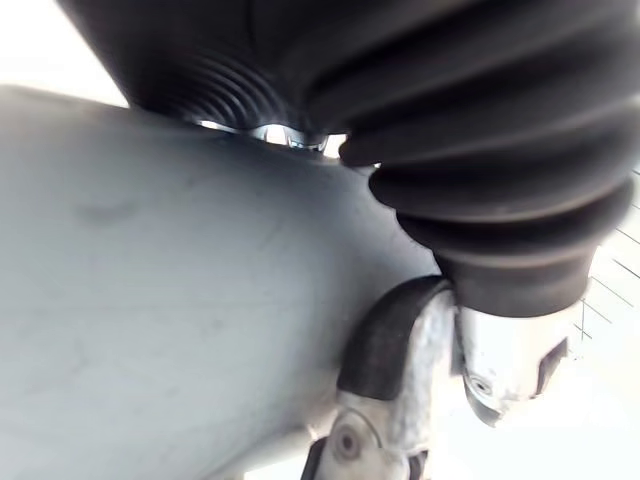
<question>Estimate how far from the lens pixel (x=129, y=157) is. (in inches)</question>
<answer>2.5 in.</answer>
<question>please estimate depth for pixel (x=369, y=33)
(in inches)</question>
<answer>1.7 in.</answer>
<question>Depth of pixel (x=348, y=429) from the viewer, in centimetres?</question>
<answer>8.0 cm.</answer>
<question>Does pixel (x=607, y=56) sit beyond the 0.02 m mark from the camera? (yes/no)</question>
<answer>Yes.</answer>
